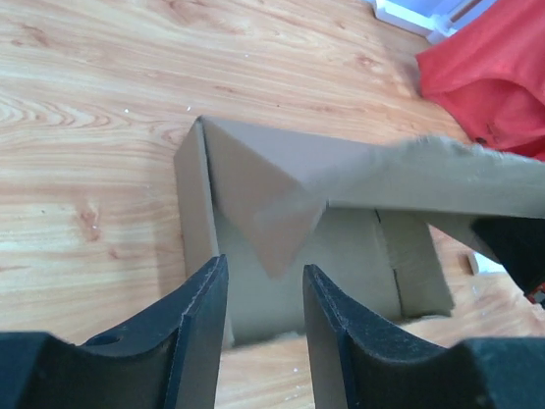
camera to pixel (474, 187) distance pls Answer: 0.196 m
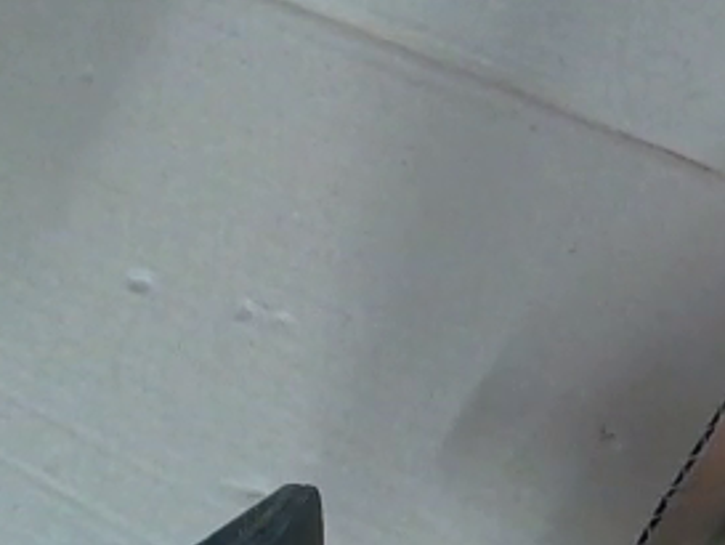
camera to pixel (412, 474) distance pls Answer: 0.200 m
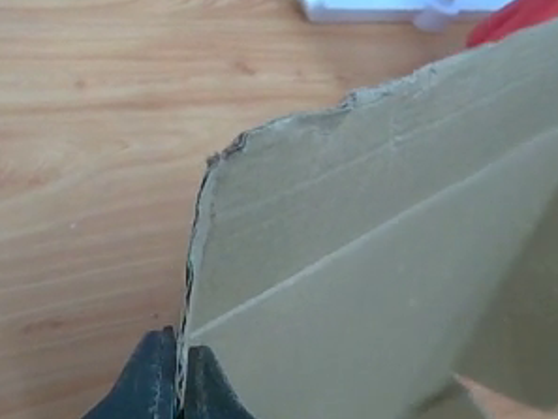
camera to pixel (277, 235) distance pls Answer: 0.153 m
